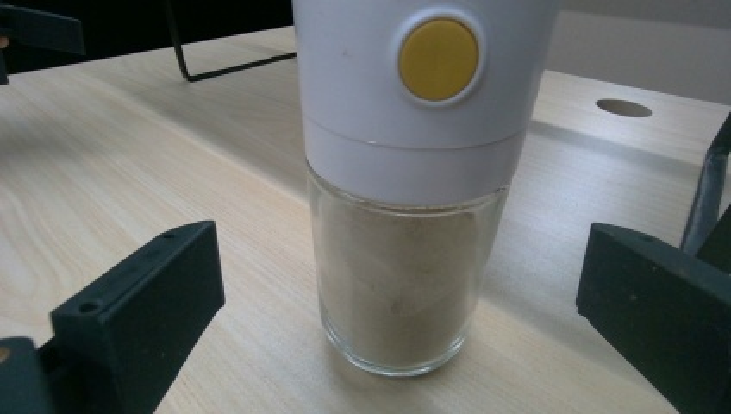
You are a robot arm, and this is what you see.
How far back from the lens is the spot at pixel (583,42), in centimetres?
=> 135.5
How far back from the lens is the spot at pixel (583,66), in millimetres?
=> 1386
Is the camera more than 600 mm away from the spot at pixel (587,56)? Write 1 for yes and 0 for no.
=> 1
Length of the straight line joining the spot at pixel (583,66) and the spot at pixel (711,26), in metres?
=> 0.346
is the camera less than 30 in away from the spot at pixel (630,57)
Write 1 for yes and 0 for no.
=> 0
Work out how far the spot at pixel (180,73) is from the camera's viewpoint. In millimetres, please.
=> 431
